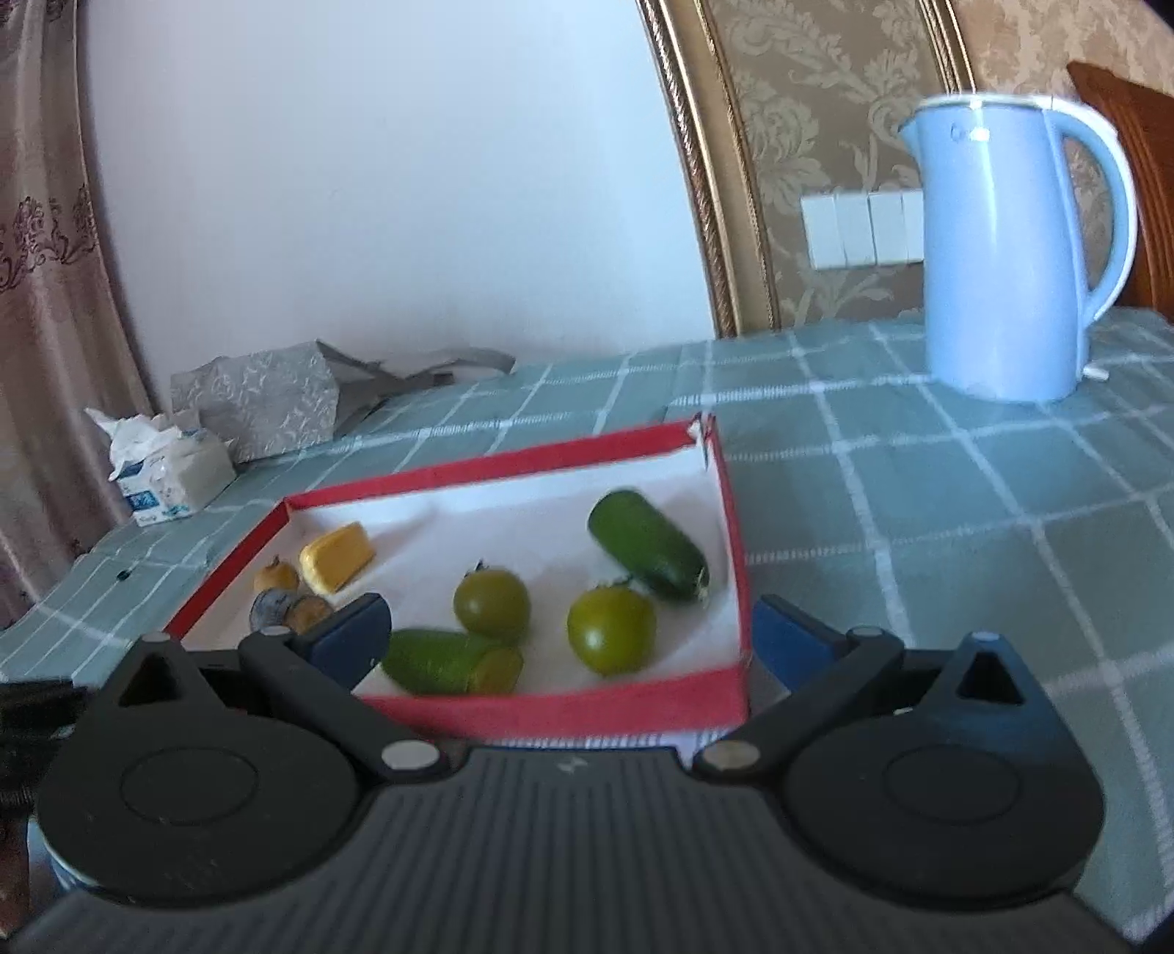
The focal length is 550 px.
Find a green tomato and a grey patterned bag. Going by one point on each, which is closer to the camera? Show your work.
Green tomato: at (609, 621), depth ≈ 19.9 cm
Grey patterned bag: at (287, 398), depth ≈ 57.8 cm
Depths: 19.9 < 57.8
Answer: green tomato
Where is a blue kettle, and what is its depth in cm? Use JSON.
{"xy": [1012, 306], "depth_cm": 29.0}
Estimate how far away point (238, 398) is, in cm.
58.7
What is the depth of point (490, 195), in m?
0.72
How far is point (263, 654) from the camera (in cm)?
7.5
